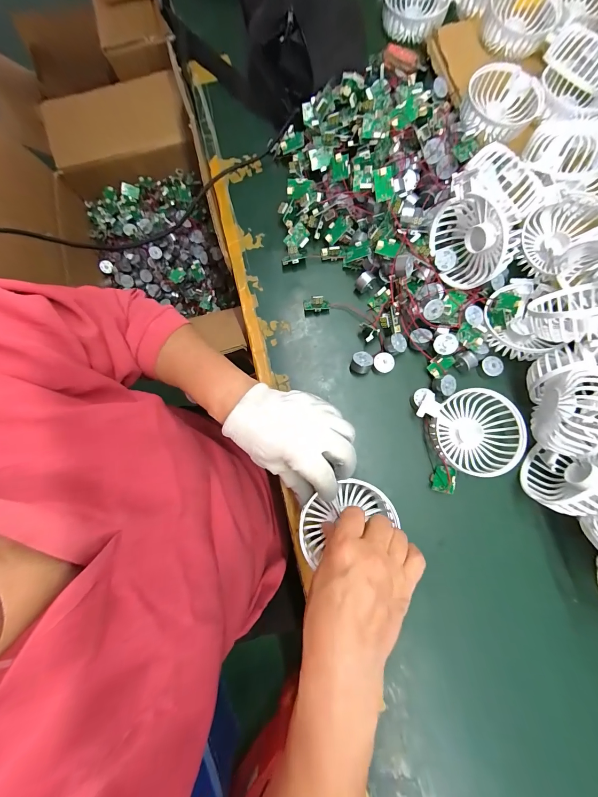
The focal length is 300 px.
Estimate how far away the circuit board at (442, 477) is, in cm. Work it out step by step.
Endpoints: (442, 463), (442, 493)
Actual size ≈ 3.2 cm
Apparent size = 493 − 463 = 30 px
Distance from the camera = focal length × actual size / apparent size = 300 × 3.2 / 30 = 32.0 cm
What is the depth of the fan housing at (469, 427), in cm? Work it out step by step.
Endpoints: (416, 415), (521, 415)
Actual size ≈ 11.3 cm
Apparent size = 521 − 416 = 105 px
Distance from the camera = focal length × actual size / apparent size = 300 × 11.3 / 105 = 32.3 cm
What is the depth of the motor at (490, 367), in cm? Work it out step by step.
Endpoints: (480, 365), (504, 365)
Actual size ≈ 2.7 cm
Apparent size = 504 − 480 = 24 px
Distance from the camera = focal length × actual size / apparent size = 300 × 2.7 / 24 = 33.8 cm
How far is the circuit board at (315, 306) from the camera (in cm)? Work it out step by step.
Endpoints: (303, 306), (329, 306)
Actual size ≈ 3.1 cm
Apparent size = 329 − 303 = 26 px
Distance from the camera = focal length × actual size / apparent size = 300 × 3.1 / 26 = 35.8 cm
